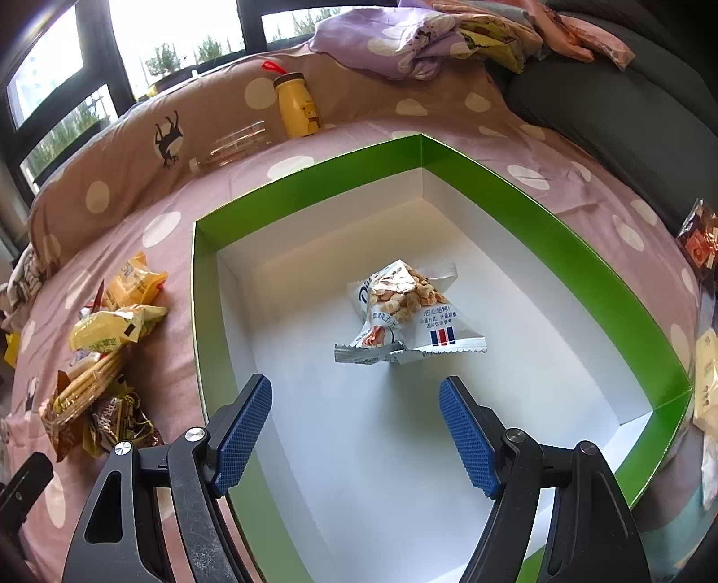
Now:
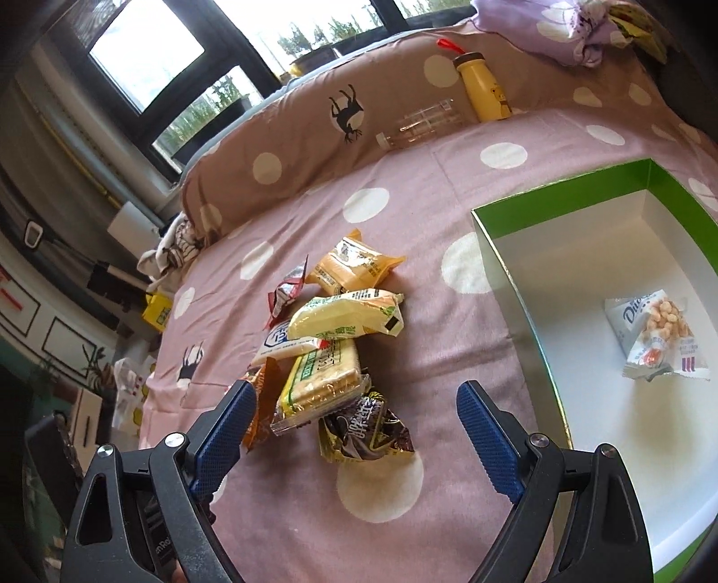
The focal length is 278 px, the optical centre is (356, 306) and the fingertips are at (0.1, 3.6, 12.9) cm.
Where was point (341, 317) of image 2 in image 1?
[102, 329]
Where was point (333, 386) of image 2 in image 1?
[82, 386]
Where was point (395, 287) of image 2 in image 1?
[162, 302]
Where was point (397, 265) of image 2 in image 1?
[164, 281]
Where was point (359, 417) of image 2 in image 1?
[105, 414]
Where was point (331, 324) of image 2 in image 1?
[97, 336]
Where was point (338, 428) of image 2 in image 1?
[95, 425]
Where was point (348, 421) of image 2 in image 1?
[98, 417]
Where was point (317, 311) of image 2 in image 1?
[84, 325]
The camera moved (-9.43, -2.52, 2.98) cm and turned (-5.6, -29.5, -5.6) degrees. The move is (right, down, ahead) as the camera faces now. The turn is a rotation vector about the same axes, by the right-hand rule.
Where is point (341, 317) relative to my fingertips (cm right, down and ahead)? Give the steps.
Match in image 1: (102, 329)
Lens distortion: too large to triangulate
Depth ≈ 20.9 cm
Right of the camera = (x - centre x) * depth / focal length = (341 - 356) * 20.9 / 278 = -1.1 cm
Down from the camera = (y - centre y) * depth / focal length = (317 - 306) * 20.9 / 278 = 0.8 cm
From the fingertips = (right, down, depth) - fingertips = (-1.1, 0.8, 20.9) - (0.1, 3.6, 12.9) = (-1.2, -2.8, 8.0) cm
Between the fingers? no
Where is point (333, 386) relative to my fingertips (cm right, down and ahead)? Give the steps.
Match in image 1: (82, 386)
Lens distortion: too large to triangulate
Depth ≈ 16.0 cm
Right of the camera = (x - centre x) * depth / focal length = (333 - 356) * 16.0 / 278 = -1.3 cm
Down from the camera = (y - centre y) * depth / focal length = (386 - 306) * 16.0 / 278 = 4.6 cm
From the fingertips = (right, down, depth) - fingertips = (-1.3, 4.6, 16.0) - (0.1, 3.6, 12.9) = (-1.4, 1.0, 3.1) cm
Between the fingers? no
